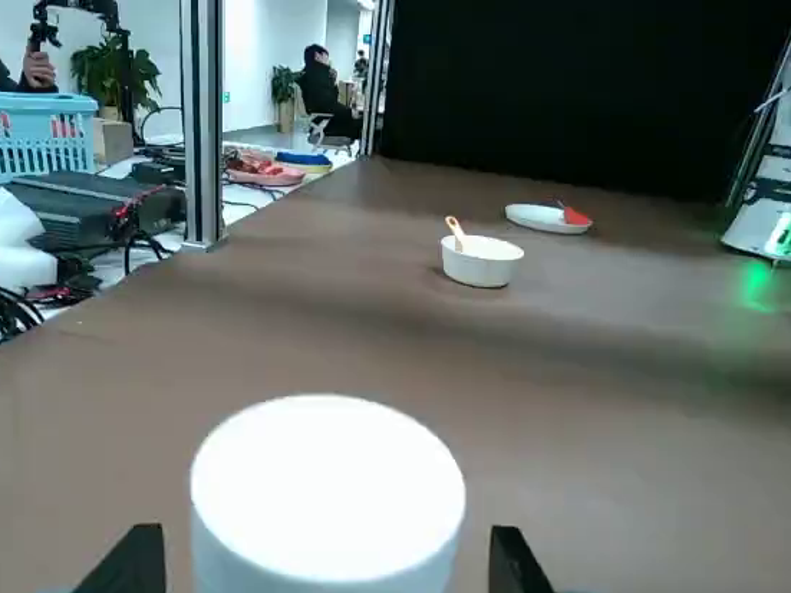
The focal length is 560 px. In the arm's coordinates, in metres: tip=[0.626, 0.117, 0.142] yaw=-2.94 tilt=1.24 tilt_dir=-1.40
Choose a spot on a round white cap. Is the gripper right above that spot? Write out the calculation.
Round white cap: pixel (320, 487)
Spot straight below the gripper: (330, 533)
Gap right in the image ~ -0.002 m
Gap up in the image ~ -0.028 m, after correcting for the viewing angle (in raw pixels, the point is above the landing spot)
Image right, in the arm's axes = (cos(yaw), sin(yaw)) = (cos(-2.94), sin(-2.94)) = (-0.980, -0.200)
Image up, in the arm's axes = (-sin(yaw), cos(yaw)) = (0.200, -0.980)
Move = gap right * image right + gap up * image up = -0.002 * (-0.980, -0.200) + (-0.028) * (0.200, -0.980) = (-0.004, 0.028) m
New position = tip + move = (0.626, 0.117) + (-0.004, 0.028) = (0.622, 0.145) m
Length of the move = sqrt((-0.004)**2 + 0.028**2) = 0.028 m
Lined up (within 0.02 m)? 0.028 >= 0.02, so no
